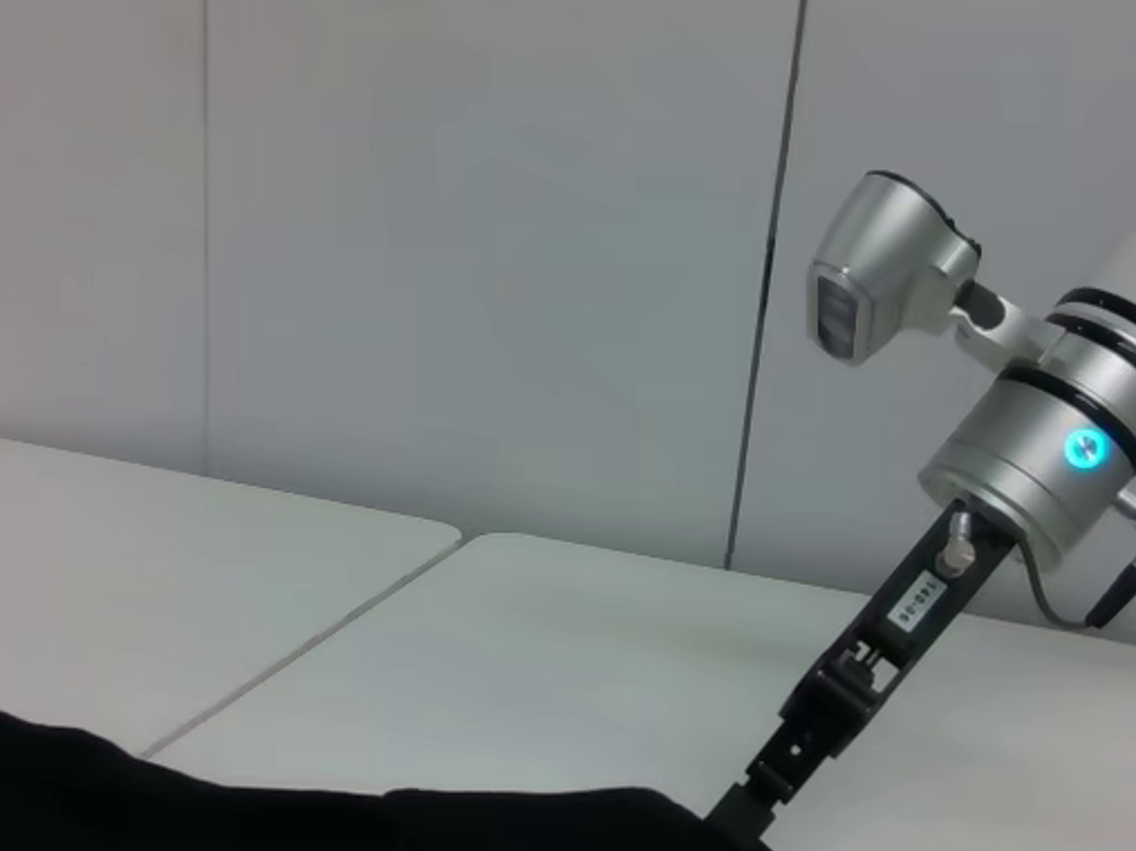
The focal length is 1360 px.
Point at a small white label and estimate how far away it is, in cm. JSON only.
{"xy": [926, 590], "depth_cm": 46.0}
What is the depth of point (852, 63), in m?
0.767
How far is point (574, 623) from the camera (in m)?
0.741
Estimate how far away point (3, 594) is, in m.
0.722
